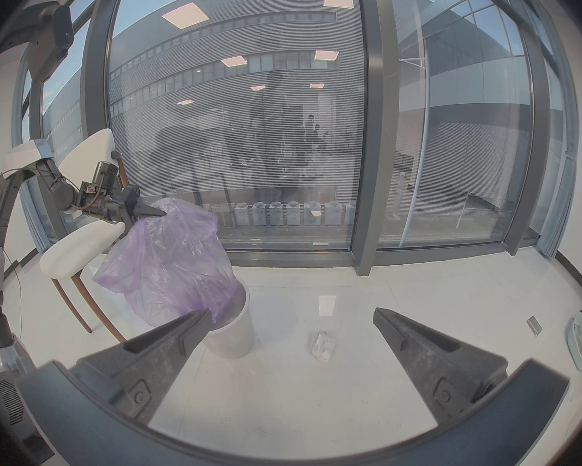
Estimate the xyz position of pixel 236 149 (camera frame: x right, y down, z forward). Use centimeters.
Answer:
(-23.9, -36.0, 67.7)

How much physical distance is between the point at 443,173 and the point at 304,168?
72.3 cm

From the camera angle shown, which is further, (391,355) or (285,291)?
(285,291)

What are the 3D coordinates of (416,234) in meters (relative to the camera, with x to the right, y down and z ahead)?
(0.715, 0.013, 0.841)

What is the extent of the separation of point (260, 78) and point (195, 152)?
0.433 metres

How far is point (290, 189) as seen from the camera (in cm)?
75.3

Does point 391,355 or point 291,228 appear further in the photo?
point 291,228

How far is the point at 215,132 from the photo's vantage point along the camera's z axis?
2.119 feet

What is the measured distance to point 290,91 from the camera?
557 millimetres

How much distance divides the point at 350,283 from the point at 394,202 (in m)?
0.450

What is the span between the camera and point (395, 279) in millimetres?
746

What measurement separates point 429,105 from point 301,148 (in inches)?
24.89

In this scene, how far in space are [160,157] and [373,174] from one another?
1.004 metres

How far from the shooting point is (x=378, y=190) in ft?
1.918

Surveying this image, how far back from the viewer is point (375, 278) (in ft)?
2.519

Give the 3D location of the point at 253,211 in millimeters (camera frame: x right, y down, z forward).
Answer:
(-182, -104, 819)

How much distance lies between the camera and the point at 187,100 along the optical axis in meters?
0.568

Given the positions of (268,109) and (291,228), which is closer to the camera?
(268,109)

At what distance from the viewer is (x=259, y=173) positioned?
28.74 inches

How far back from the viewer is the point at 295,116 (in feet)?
1.996

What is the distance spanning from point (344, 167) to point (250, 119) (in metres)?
0.447
